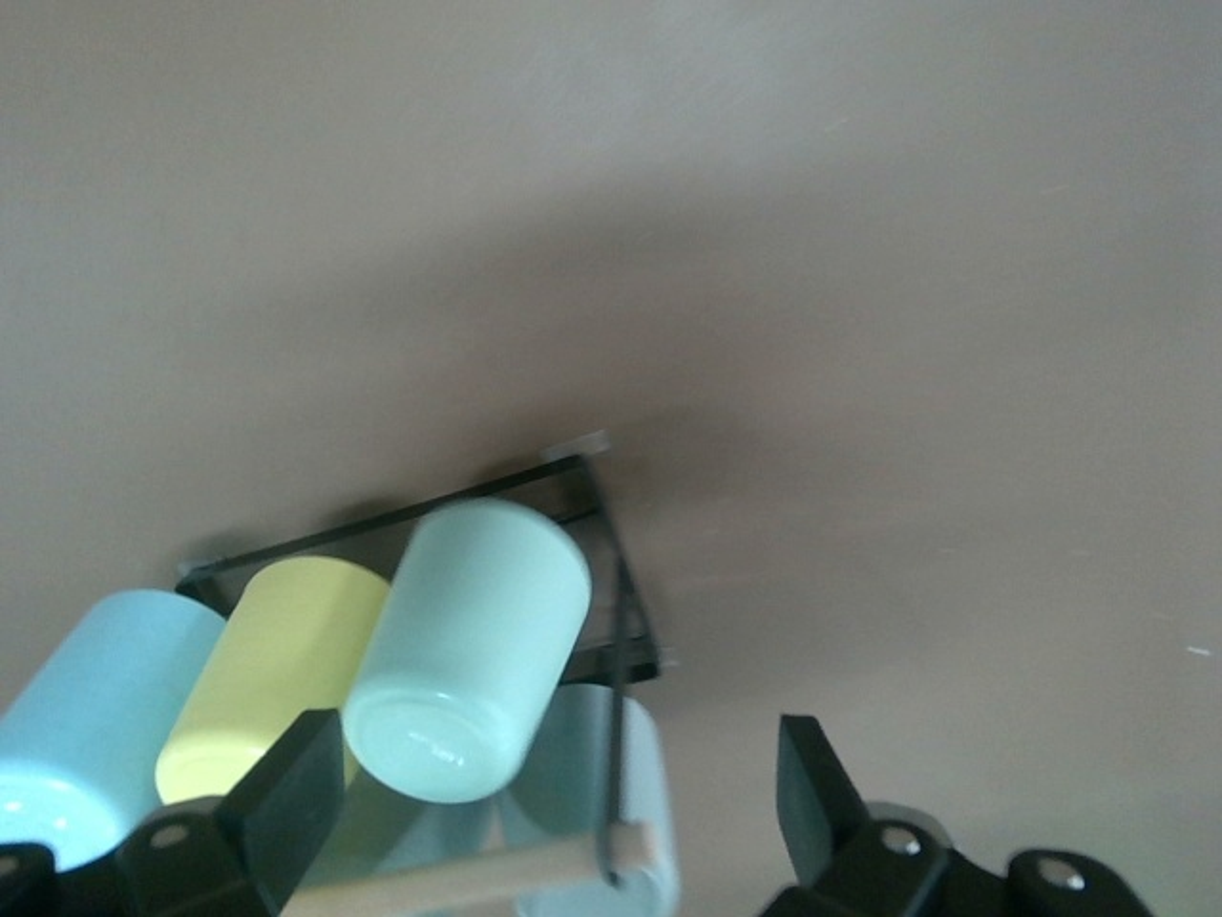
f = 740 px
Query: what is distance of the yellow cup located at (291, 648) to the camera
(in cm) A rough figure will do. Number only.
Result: 25
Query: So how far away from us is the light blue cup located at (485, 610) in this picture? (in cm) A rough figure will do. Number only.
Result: 24
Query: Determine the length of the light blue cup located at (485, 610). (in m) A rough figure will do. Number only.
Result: 0.10
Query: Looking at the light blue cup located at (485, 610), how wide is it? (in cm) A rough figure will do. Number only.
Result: 6
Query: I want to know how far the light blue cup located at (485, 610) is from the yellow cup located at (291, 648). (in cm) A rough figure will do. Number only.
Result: 7
